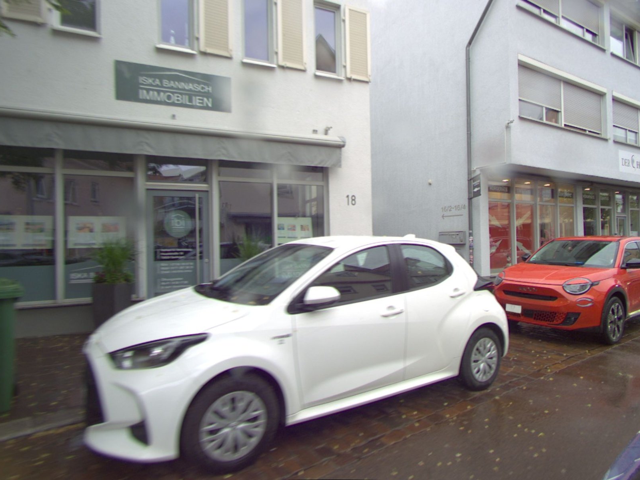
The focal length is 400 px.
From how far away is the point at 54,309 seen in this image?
19.6 ft

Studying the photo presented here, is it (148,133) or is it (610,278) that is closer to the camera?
(610,278)

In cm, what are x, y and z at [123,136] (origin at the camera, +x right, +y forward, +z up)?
(-302, 618, 153)

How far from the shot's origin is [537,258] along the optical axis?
23.1 ft

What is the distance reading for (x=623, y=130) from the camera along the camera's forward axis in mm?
12900

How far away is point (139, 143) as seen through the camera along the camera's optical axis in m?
6.25

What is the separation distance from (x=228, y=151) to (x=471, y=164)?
6.75 m

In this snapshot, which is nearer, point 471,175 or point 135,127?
point 135,127

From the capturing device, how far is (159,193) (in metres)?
6.66

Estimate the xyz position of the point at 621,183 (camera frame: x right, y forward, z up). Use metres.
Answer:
(10.75, 13.80, 1.94)

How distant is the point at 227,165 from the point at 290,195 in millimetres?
4179

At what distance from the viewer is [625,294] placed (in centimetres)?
575

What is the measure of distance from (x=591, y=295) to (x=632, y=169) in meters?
10.3

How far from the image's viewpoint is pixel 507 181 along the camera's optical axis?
41.1ft

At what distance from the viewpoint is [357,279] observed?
13.9 ft

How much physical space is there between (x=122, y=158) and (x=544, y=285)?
701cm

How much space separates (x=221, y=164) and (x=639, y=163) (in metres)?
13.8

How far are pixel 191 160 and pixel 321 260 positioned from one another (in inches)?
212

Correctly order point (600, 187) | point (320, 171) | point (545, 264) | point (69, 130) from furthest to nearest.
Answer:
point (600, 187)
point (320, 171)
point (545, 264)
point (69, 130)

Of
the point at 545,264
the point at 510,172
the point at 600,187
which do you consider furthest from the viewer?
the point at 600,187

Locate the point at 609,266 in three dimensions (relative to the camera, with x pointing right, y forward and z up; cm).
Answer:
(427, 571, -37)

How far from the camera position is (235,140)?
6857 mm

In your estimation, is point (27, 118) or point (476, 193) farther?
point (476, 193)
